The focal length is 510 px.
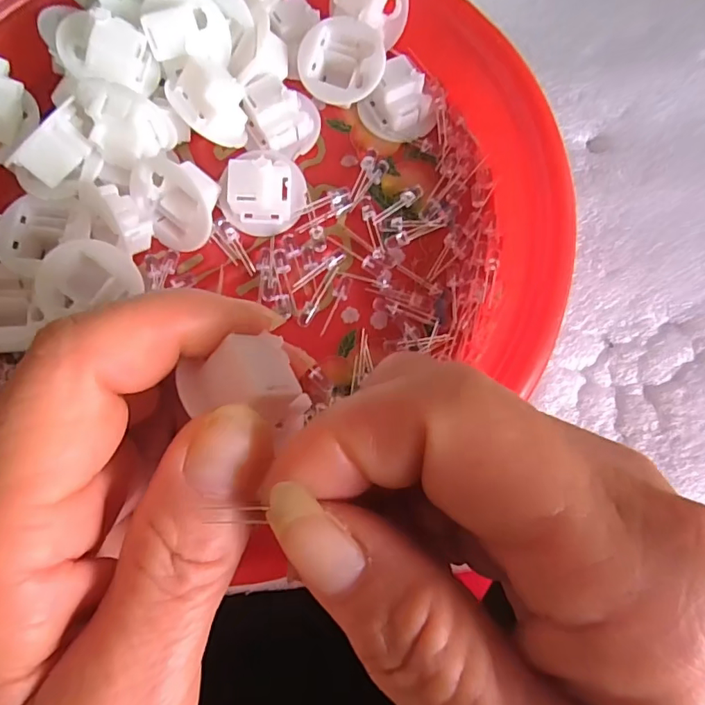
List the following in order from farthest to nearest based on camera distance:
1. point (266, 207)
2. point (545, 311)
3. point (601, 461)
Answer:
point (266, 207) → point (545, 311) → point (601, 461)

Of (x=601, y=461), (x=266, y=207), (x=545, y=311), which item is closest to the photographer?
(x=601, y=461)

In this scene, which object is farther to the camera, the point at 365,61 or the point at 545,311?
the point at 365,61

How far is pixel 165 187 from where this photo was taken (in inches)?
7.03

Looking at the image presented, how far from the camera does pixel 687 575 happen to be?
67 mm

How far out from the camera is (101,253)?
16.9 centimetres

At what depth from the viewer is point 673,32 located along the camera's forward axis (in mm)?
224

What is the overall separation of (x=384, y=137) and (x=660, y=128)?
11.6 centimetres

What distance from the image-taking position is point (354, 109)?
8.17 inches

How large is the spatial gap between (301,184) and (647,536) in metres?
0.166

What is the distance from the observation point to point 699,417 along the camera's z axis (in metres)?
0.184

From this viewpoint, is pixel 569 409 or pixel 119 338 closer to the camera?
pixel 119 338

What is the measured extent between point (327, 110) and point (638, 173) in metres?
0.128

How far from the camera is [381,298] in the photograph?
0.187m

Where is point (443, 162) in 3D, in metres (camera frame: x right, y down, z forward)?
(0.036, -0.075, 0.200)

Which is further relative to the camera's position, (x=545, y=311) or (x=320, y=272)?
(x=320, y=272)

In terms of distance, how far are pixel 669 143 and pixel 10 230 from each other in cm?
25.6

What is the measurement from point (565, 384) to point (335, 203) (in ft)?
0.358

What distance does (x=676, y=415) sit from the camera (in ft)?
0.607

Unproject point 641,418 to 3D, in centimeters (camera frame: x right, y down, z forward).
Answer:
(10.4, 2.4, 18.5)

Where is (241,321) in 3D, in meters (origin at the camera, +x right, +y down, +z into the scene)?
(-0.024, -0.007, 0.111)

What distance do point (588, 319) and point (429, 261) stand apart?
0.064 m

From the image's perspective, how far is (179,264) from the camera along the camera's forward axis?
19.0 centimetres
